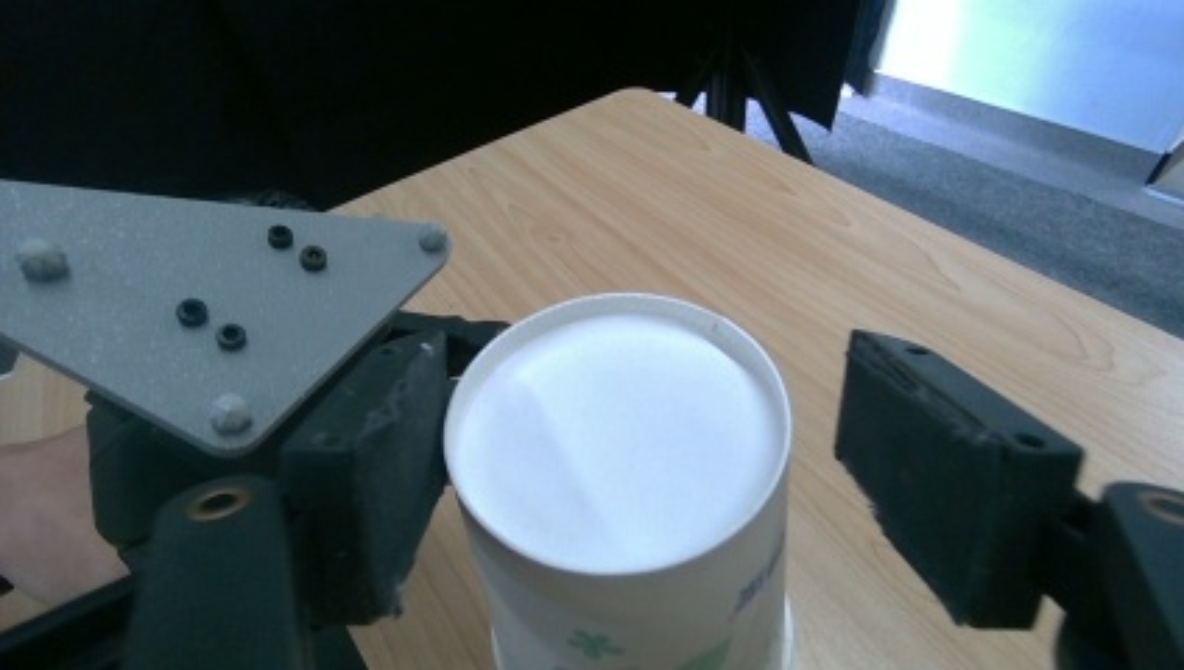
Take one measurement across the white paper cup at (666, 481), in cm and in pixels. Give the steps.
Actual span ≈ 4.9 cm
Endpoints: (453, 481), (786, 481)
Span in pixels = 786 - 453 = 333 px
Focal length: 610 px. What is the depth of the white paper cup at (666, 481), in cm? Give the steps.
Depth = focal length · actual span / span in pixels = 610 · 4.9 / 333 = 9.0 cm
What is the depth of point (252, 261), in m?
0.11
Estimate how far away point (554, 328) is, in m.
0.12
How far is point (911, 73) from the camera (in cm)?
168.3
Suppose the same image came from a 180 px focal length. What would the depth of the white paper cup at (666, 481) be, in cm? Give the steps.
Depth = focal length · actual span / span in pixels = 180 · 4.9 / 333 = 2.6 cm
